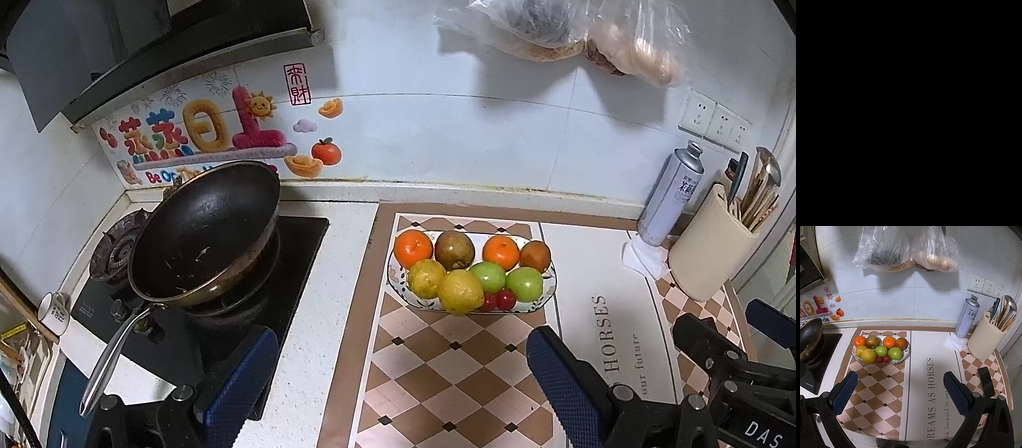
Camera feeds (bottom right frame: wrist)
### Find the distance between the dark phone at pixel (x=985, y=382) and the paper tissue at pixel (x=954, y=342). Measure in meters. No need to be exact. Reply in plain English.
The segment joining the dark phone at pixel (x=985, y=382) and the paper tissue at pixel (x=954, y=342) has a length of 0.26 m.

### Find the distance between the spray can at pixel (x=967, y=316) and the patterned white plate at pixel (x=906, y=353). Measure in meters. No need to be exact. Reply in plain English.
The segment joining the spray can at pixel (x=967, y=316) and the patterned white plate at pixel (x=906, y=353) has a length of 0.34 m.

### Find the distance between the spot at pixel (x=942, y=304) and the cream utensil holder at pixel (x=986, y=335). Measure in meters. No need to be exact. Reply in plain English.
The segment joining the spot at pixel (x=942, y=304) and the cream utensil holder at pixel (x=986, y=335) has a length of 0.27 m.

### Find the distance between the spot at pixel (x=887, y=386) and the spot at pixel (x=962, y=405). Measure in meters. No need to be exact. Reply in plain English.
The segment joining the spot at pixel (x=887, y=386) and the spot at pixel (x=962, y=405) has a length of 0.36 m.

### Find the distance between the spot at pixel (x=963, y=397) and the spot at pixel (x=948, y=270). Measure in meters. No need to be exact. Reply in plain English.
The segment joining the spot at pixel (x=963, y=397) and the spot at pixel (x=948, y=270) has a length of 0.37 m.

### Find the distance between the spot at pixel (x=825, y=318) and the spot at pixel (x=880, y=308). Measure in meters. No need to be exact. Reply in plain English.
The segment joining the spot at pixel (x=825, y=318) and the spot at pixel (x=880, y=308) has a length of 0.42 m.

